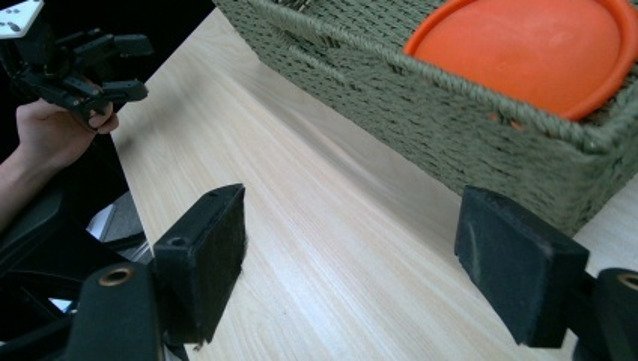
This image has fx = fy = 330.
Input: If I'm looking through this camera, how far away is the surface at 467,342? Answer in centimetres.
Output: Looks like 19.1 cm.
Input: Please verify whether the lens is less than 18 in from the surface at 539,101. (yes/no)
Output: yes
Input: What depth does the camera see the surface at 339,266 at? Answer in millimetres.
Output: The camera is 250 mm from the surface at 339,266.
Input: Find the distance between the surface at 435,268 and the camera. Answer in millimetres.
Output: About 216 mm.
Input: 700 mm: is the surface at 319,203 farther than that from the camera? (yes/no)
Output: no
